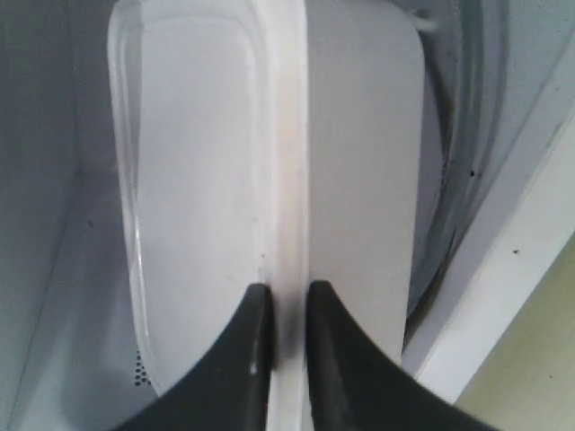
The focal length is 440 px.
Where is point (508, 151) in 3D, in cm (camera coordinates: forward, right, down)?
(14.9, 7.4, -1.5)

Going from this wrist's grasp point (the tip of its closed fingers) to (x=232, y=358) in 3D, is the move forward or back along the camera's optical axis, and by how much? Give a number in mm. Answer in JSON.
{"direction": "back", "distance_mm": 41}

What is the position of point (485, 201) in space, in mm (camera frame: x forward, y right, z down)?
(155, 69, 2)

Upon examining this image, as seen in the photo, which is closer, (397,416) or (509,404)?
(397,416)

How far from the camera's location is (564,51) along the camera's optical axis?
0.131 metres

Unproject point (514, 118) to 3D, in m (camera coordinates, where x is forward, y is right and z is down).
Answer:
(0.148, 0.076, -0.026)

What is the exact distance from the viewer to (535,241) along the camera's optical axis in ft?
0.485

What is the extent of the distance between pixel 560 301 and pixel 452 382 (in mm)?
58

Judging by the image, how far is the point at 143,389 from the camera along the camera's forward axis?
25.8 centimetres

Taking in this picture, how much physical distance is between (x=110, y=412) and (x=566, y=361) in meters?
0.221

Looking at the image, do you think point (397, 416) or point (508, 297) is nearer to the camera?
point (397, 416)

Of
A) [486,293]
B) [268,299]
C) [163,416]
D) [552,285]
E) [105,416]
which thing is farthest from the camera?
[105,416]

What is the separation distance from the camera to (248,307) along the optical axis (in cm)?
9.9

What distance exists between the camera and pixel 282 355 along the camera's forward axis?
0.367ft

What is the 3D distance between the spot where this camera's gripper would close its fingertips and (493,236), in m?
0.077

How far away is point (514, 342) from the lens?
204mm

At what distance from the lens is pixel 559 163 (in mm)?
136

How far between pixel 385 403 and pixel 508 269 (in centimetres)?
10.5

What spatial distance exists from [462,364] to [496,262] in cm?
4.4

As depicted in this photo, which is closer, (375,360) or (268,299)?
(375,360)

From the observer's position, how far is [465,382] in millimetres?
171

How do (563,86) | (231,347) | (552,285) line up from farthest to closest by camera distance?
(552,285)
(563,86)
(231,347)

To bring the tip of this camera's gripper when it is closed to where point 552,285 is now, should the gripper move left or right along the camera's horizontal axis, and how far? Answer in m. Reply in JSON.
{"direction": "right", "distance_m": 0.112}

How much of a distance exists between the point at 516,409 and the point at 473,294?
0.286 ft

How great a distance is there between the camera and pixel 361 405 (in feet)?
0.212

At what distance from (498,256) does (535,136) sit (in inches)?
1.59

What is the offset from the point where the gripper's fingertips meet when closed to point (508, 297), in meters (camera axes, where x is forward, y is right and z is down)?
(0.036, 0.078, 0.003)
